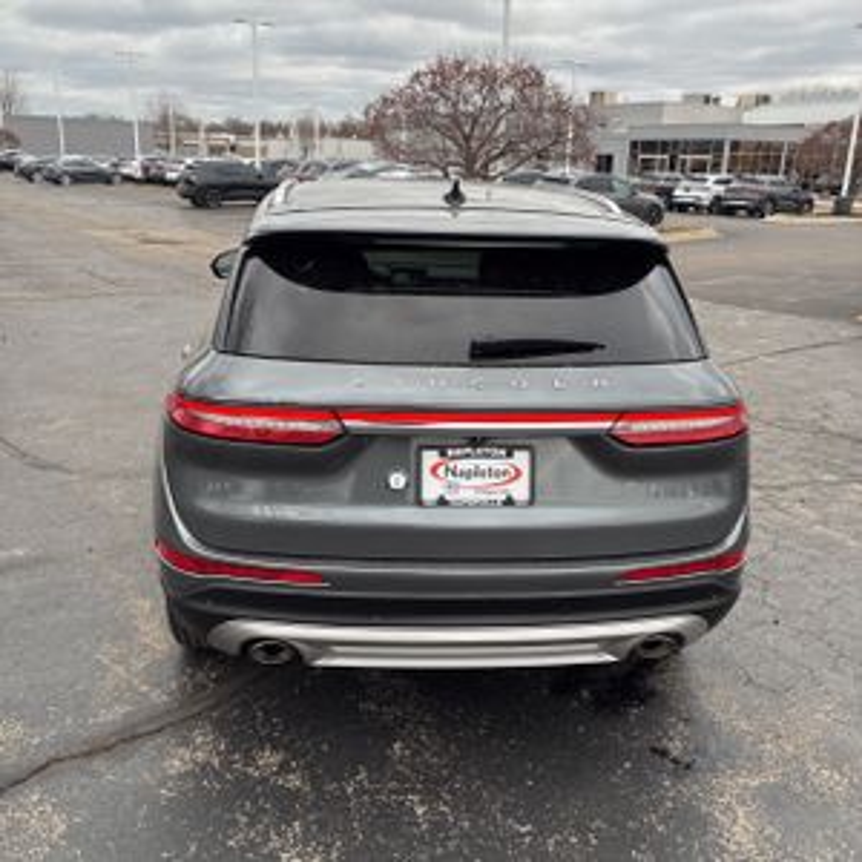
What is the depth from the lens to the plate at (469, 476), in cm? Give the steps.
Edges: (418, 476), (533, 476)
Physical size across the view ≈ 31.3 cm
Size in pixels = 533 - 418 = 115 px
Focal length ≈ 860 px
Distance = focal length * physical size / size in pixels = 860 * 31.3 / 115 = 234.1 cm
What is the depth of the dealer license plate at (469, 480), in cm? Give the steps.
Edges: (418, 476), (533, 476)
Physical size across the view ≈ 31.3 cm
Size in pixels = 533 - 418 = 115 px
Distance = focal length * physical size / size in pixels = 860 * 31.3 / 115 = 234.1 cm
